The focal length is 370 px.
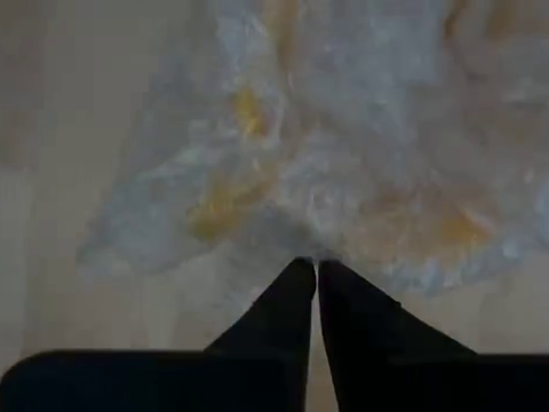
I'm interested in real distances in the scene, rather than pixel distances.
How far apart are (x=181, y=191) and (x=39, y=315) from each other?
103 millimetres

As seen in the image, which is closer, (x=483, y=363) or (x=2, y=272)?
(x=483, y=363)

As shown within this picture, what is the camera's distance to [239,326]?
0.064m

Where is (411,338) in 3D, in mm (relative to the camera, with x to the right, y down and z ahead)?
(22, 21, 60)

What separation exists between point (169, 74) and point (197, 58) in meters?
0.015

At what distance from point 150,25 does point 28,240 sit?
0.396ft

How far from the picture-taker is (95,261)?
0.177 metres

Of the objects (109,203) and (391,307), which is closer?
(391,307)

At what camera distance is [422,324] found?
64 mm

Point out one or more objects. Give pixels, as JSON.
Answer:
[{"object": "plastic sheet", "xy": [313, 252]}]

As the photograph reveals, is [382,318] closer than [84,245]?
Yes

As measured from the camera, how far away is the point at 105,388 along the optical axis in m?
0.035

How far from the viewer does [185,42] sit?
0.541 feet

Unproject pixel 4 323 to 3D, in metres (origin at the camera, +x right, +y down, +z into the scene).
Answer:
(-0.141, 0.061, 0.192)

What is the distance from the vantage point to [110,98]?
0.171 metres

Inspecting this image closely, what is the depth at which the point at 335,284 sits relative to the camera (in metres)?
0.084

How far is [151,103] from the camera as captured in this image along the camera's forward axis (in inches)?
6.57

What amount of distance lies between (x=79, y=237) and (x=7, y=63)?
0.091 metres
